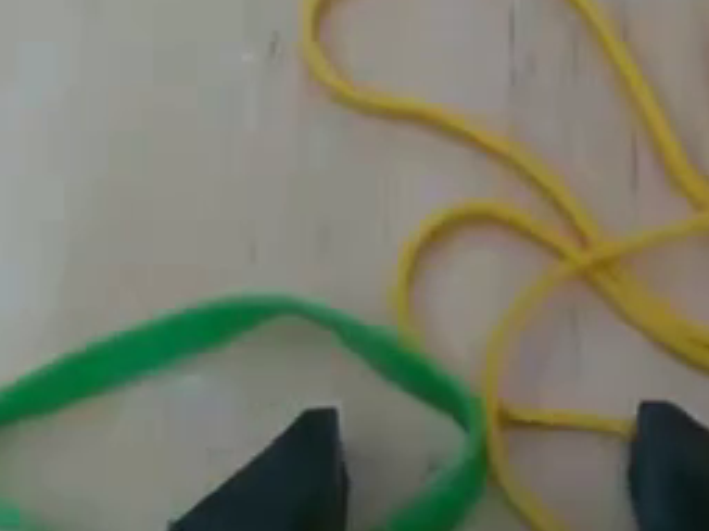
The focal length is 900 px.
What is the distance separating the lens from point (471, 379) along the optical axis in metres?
0.11

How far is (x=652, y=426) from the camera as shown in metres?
0.10

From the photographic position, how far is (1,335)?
0.12m

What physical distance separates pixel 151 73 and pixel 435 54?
3.9 centimetres

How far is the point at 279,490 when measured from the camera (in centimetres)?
8.2

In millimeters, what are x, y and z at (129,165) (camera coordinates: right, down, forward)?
(-30, -13, 124)

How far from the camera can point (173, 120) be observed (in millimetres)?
125

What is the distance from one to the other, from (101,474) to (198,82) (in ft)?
0.18

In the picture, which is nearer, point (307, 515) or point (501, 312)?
point (307, 515)

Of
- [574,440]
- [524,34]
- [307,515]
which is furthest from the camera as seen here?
[524,34]

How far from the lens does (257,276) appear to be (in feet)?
0.38

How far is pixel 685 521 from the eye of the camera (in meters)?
0.09

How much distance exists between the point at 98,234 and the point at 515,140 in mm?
56

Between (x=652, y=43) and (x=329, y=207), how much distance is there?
0.05 metres

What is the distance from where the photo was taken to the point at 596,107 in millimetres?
119

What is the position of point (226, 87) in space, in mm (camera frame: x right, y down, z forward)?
(-17, -24, 126)

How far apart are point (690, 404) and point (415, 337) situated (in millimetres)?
34

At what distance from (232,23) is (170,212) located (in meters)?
0.03

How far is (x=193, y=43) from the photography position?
5.09 inches

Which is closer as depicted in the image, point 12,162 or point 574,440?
point 574,440

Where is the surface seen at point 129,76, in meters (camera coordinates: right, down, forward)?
(-0.031, -0.026, 0.129)

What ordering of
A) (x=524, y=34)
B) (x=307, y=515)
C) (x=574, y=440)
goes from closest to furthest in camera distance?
(x=307, y=515) → (x=574, y=440) → (x=524, y=34)

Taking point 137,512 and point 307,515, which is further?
point 137,512
